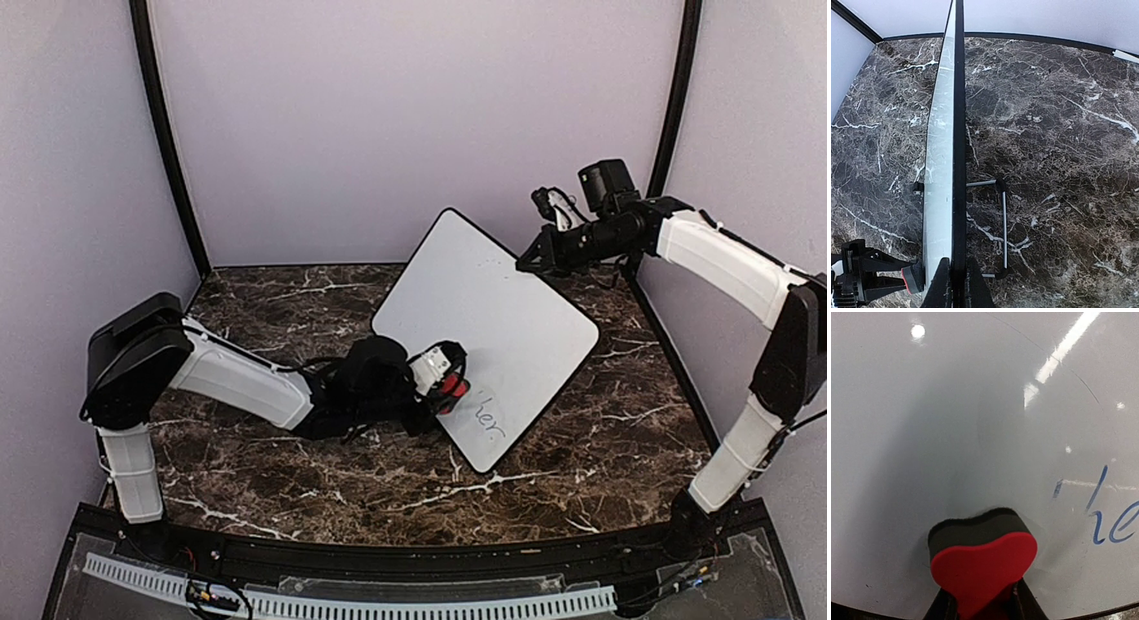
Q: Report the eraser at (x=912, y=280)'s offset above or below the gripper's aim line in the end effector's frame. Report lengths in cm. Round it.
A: down 17cm
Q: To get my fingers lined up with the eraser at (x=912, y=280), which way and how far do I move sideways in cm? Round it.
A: left 6cm
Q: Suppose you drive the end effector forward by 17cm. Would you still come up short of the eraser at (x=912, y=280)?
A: no
